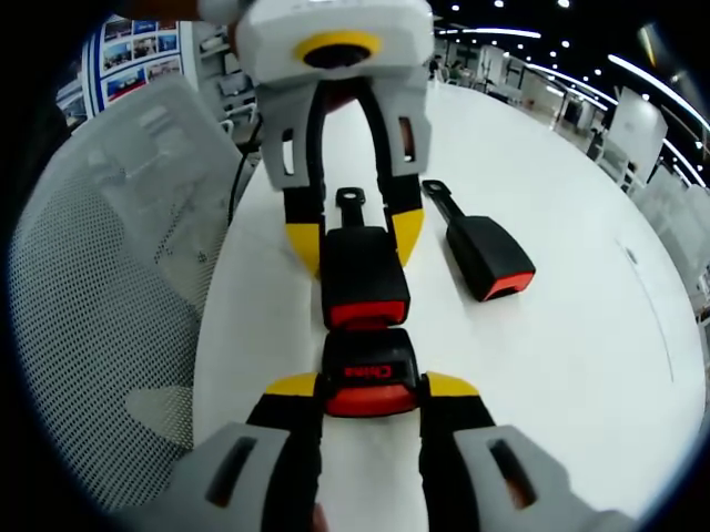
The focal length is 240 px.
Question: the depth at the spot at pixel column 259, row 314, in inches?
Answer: It's about 6.0 inches away.

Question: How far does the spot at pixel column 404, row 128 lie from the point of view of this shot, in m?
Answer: Somewhere near 0.117 metres.

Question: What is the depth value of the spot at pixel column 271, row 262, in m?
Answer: Somewhere near 0.180 metres.

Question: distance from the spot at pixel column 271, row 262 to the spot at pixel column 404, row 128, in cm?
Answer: It's about 14.0 centimetres.

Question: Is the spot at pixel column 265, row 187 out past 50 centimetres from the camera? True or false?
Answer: False

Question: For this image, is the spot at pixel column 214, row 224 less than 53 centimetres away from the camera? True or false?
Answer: True

